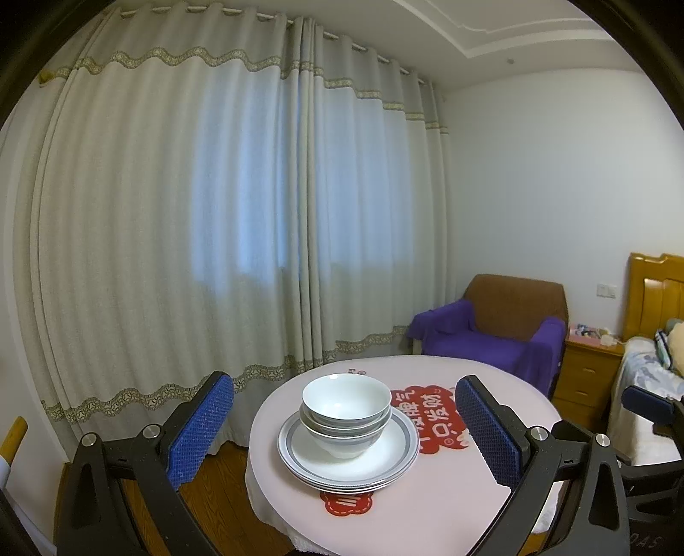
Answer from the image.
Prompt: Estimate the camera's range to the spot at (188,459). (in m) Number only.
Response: 0.06

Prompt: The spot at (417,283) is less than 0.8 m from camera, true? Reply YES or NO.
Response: NO

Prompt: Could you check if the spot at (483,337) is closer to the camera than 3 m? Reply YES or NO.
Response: YES

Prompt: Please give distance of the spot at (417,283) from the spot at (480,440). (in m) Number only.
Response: 1.61

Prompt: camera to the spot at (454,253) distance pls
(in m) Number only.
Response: 1.79

